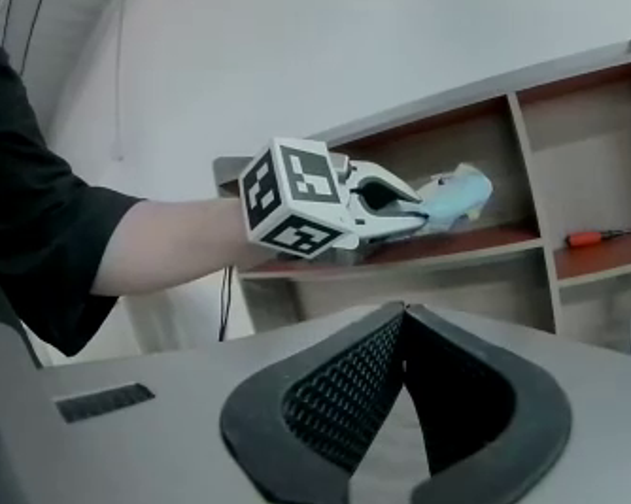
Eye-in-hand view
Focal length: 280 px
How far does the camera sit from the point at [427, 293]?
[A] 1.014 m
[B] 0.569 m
[B] 0.569 m
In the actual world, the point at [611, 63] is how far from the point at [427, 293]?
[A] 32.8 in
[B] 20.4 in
[B] 20.4 in
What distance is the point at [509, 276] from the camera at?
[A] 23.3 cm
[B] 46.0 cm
[B] 46.0 cm
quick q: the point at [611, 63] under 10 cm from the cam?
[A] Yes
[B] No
[B] No
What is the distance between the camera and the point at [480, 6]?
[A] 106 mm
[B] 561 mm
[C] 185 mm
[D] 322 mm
[D] 322 mm
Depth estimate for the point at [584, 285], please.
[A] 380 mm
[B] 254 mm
[A] 380 mm
